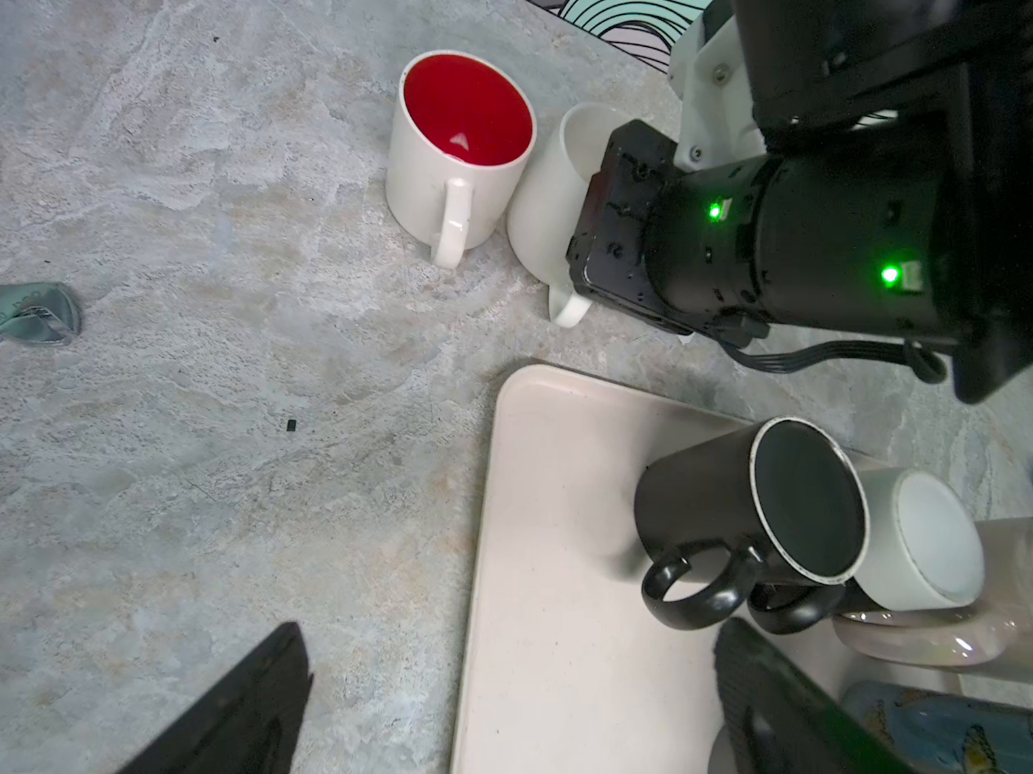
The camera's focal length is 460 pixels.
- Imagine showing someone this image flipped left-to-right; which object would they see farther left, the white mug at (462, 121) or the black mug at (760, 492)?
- the black mug
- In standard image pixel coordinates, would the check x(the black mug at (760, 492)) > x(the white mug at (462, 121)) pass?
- yes
